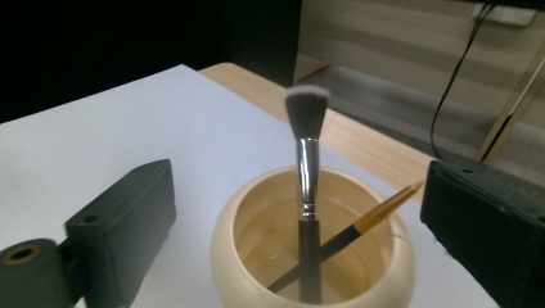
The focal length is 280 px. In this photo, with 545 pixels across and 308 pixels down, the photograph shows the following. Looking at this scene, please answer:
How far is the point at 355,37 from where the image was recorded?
4.624 feet

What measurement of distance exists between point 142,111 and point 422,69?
4.082 ft

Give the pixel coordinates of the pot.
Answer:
(259, 273)

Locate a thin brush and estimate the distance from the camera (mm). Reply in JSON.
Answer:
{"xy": [378, 212], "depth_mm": 137}

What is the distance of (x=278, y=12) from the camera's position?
1137 millimetres

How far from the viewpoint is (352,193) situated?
163 mm

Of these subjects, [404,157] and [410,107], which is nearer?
[404,157]

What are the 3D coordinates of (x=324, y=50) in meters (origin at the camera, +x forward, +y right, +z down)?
(1.584, 0.298, -0.583)

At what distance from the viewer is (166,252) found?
0.773ft

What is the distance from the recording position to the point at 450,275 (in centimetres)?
21.4

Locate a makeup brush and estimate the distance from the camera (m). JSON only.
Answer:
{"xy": [307, 186], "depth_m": 0.153}

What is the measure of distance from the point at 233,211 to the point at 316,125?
0.218 feet

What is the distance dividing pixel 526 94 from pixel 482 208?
135.3cm

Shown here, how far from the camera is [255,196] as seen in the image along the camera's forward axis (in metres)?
0.161

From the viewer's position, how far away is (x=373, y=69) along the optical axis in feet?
4.679

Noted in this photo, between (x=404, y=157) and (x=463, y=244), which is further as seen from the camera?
(x=404, y=157)

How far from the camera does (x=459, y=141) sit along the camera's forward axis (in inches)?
53.80

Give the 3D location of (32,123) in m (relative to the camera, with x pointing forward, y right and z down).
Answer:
(0.396, -0.342, -0.042)

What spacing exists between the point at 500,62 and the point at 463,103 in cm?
20.6

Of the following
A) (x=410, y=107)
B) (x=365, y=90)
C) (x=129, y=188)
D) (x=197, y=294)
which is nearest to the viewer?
(x=129, y=188)
